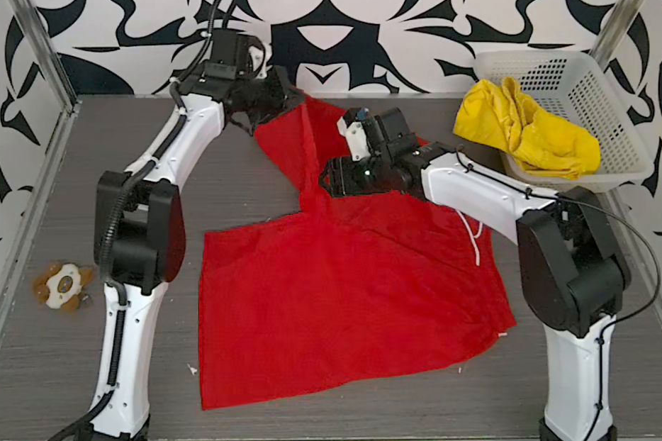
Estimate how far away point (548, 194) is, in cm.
58.7
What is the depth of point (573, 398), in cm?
61.3
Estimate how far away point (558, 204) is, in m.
0.58
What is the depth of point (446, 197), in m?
0.70
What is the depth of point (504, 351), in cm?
88.3
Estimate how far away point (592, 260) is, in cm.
56.4
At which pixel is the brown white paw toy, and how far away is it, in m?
(64, 286), 0.905 m
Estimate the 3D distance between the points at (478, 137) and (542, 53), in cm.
29.8
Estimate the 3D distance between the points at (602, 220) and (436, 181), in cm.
19.9
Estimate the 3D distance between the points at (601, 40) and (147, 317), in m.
1.07
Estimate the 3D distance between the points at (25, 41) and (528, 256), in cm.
104.5
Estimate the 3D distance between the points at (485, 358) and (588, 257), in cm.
36.4
